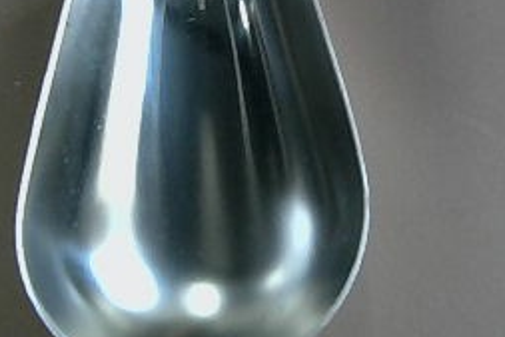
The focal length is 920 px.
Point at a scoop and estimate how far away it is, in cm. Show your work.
Location: (192, 200)
Edge pixels: (18, 247), (362, 247)
Size in pixels = 362 − 18 = 344 px
True size ≈ 9.3 cm
Distance from the camera = focal length × true size / size in pixels = 920 × 9.3 / 344 = 24.9 cm
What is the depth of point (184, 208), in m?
0.268
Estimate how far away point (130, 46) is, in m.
0.281
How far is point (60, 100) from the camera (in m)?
0.268
